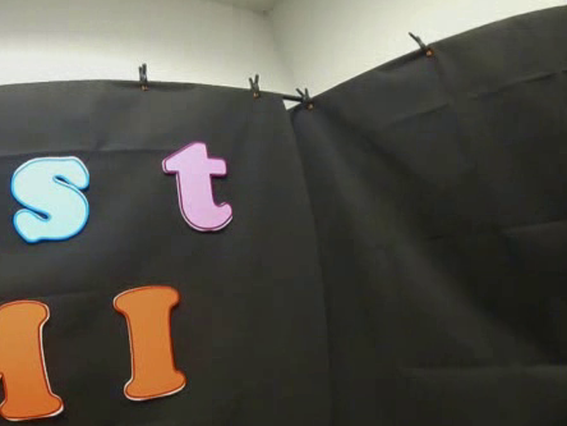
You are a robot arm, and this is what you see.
Q: Let me know the depth of the spot at pixel x=203, y=371. Tell me briefly.
A: 1057 mm from the camera.
Q: Estimate how far from the lens the spot at pixel x=105, y=241 is. Tell me briefly.
A: About 1007 mm from the camera.
Q: What's the spatial distance between the spot at pixel x=312, y=106 and the spot at pixel x=245, y=288? Tell me briefly.
A: Around 781 mm, point to point.
Q: Need depth of the spot at pixel x=275, y=200 from the camera. Tell me briefly.
A: The spot at pixel x=275, y=200 sits about 1359 mm away.
Q: In this image, is the spot at pixel x=245, y=288 over 2700 mm away from the camera? Answer yes or no.
A: No.
Q: Which is the far one, the spot at pixel x=312, y=106 or the spot at pixel x=165, y=417? Tell me briefly.
A: The spot at pixel x=312, y=106 is further.
Q: Checking: how far is the spot at pixel x=12, y=288 from my camera right now? Tell me briefly.
A: Maybe 830 mm.
Q: distance the spot at pixel x=165, y=417 and the spot at pixel x=105, y=241
Tell me briefly.
A: It's about 571 mm.
